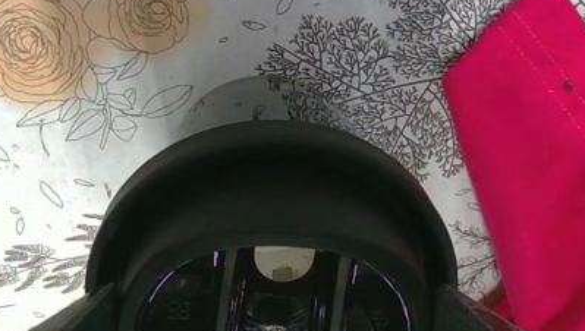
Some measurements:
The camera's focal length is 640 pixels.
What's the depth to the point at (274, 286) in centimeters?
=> Around 13.5 centimetres.
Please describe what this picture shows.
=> The picture shows a black, curved gripper assembly above a white covering printed with flowers and branches, with bright pinkish-red fabric on the right.
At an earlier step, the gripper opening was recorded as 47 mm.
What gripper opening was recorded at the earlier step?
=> 47 mm
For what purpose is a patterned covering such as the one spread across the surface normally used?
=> It is normally used to protect and decorate a table or similar surface.
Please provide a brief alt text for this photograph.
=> Black gripper above a floral-patterned covering
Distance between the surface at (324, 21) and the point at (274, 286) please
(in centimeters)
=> Around 11.2 centimetres.
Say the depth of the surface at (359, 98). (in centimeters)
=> Around 23.0 centimetres.
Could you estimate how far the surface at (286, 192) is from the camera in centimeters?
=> Around 12.6 centimetres.
